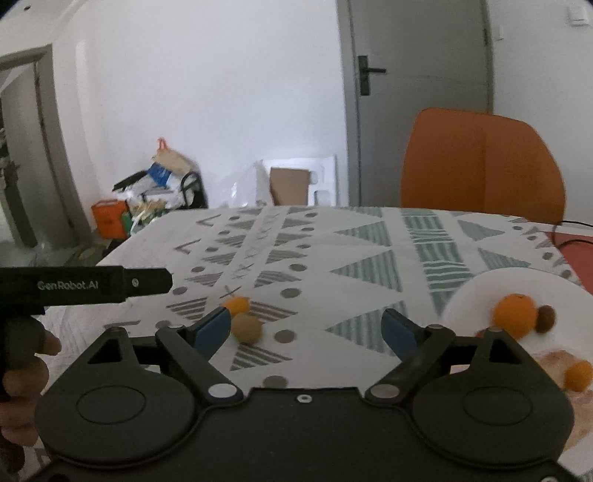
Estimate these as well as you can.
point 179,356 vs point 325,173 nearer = point 179,356
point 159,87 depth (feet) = 4.9
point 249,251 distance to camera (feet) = 1.1
